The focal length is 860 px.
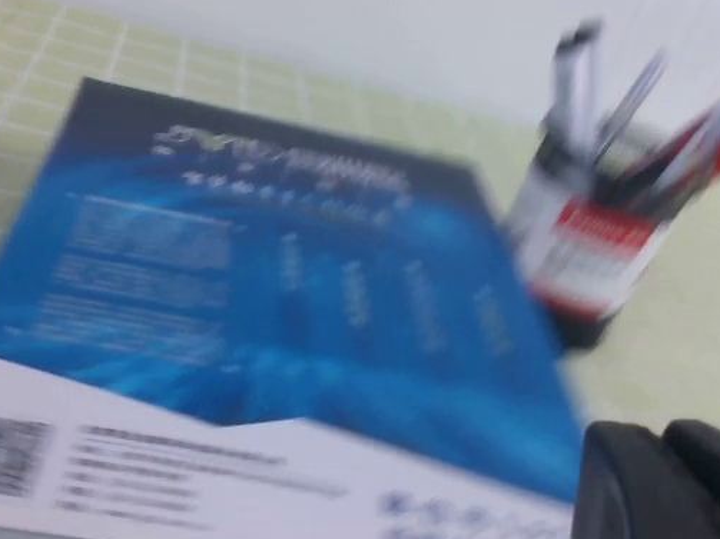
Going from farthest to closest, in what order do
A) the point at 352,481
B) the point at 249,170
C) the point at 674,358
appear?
the point at 674,358 > the point at 249,170 > the point at 352,481

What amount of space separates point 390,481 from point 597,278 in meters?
0.25

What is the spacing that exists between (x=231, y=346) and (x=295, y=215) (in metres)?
0.10

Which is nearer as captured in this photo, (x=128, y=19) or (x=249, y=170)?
(x=249, y=170)

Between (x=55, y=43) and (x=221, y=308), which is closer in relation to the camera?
(x=221, y=308)

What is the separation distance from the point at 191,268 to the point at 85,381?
0.08 m

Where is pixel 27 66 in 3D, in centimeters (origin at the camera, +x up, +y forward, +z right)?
(13.7, 58.2, -22.3)

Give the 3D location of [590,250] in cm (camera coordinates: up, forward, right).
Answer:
(0.9, 45.2, 11.8)

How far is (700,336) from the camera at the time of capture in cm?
55.2

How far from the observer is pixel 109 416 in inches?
9.20

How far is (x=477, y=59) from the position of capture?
778 millimetres

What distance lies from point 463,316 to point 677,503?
25.0 centimetres

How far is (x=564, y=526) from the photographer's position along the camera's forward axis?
0.26m

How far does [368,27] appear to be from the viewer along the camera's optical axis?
75.4 centimetres

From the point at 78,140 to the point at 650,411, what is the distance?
313 millimetres

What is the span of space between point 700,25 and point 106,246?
25.50 inches

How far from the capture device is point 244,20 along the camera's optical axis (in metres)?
0.74

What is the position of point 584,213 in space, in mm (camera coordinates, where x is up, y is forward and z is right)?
(28, 446, 113)

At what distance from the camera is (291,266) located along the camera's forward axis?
0.33 meters

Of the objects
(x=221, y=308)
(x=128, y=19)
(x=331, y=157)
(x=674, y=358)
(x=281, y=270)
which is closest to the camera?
(x=221, y=308)

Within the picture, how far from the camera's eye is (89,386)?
0.24 metres

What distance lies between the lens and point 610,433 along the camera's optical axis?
110 millimetres

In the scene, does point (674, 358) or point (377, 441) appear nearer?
point (377, 441)
